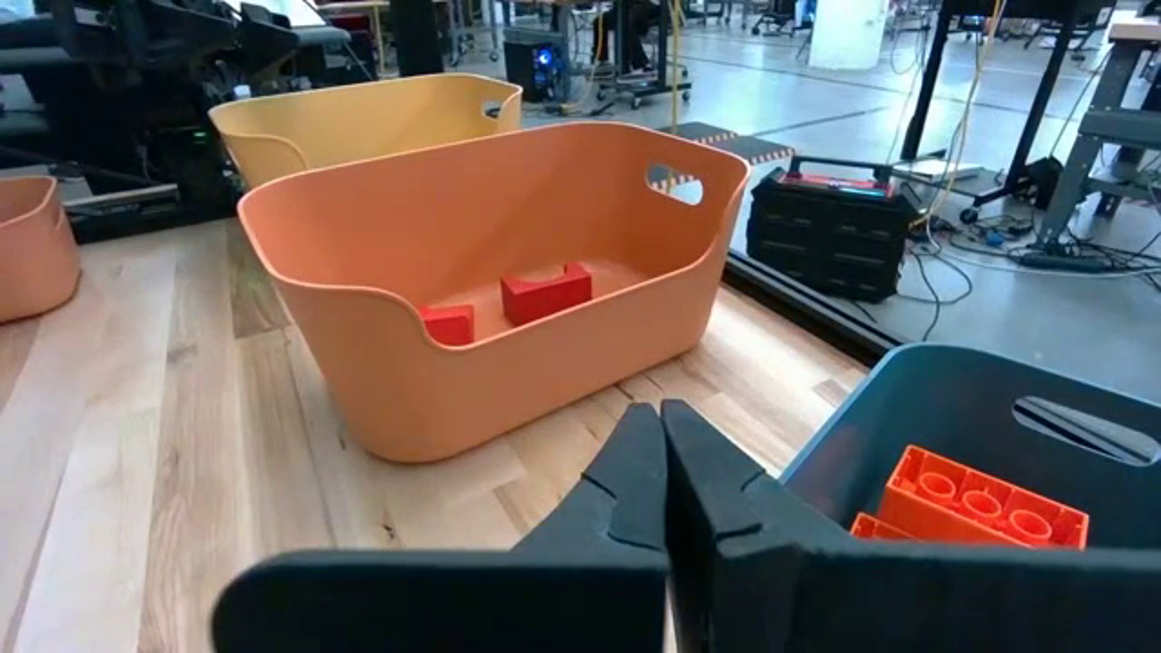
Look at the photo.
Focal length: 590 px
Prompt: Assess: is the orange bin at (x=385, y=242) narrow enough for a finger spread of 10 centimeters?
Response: No.

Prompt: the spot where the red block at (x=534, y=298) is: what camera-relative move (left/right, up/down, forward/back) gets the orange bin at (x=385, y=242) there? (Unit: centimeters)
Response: Right: 10.3 centimeters, then down: 3.9 centimeters, then forward: 1.0 centimeters.

